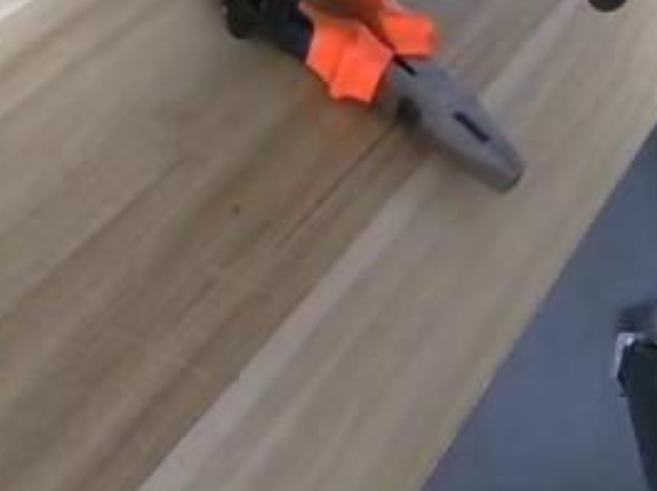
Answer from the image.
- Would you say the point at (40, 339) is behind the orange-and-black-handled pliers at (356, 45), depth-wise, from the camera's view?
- No.
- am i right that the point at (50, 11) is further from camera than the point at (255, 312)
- Yes.
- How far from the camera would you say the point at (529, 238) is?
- About 31.1 centimeters.
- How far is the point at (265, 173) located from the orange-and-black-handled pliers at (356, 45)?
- About 5.1 centimeters.
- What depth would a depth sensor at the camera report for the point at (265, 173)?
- About 30.2 centimeters.
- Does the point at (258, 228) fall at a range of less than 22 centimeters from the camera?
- No.
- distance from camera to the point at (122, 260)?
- About 27.0 centimeters.
